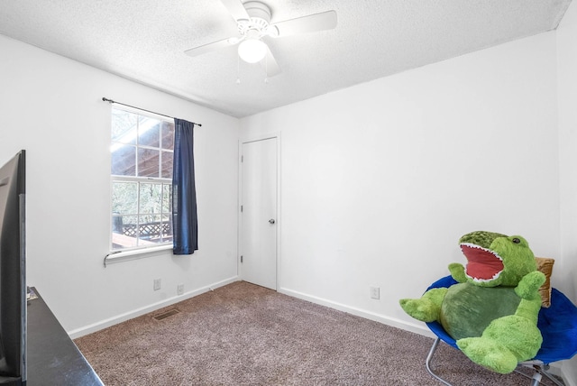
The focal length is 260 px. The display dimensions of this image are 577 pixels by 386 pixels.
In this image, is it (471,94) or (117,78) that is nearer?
(471,94)

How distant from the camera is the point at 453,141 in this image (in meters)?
2.17

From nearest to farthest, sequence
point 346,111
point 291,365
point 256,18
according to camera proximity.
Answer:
1. point 256,18
2. point 291,365
3. point 346,111

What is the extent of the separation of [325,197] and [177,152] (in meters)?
1.76

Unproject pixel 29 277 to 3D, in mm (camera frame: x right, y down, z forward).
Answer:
(-2001, 651, 1990)

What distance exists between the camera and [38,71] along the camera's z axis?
80.6 inches

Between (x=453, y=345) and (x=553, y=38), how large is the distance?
2.19 metres

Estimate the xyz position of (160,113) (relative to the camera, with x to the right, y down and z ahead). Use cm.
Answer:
(-141, -88, 286)

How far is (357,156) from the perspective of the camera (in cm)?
270

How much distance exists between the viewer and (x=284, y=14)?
5.50 ft

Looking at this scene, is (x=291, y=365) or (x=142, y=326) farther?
(x=142, y=326)

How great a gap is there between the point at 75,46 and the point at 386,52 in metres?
2.47

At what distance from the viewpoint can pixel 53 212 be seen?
212 centimetres

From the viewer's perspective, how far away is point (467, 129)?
2107 mm

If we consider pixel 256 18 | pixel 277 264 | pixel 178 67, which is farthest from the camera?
pixel 277 264

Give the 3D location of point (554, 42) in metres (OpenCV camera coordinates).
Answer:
(1.86, -1.05, 1.80)

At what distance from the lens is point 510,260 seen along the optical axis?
4.95 feet

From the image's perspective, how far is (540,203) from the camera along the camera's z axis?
6.04ft

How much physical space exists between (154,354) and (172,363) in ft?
0.67

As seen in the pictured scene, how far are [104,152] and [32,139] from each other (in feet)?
1.59

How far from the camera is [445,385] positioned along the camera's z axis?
1.67 m

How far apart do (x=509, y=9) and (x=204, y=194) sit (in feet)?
10.5
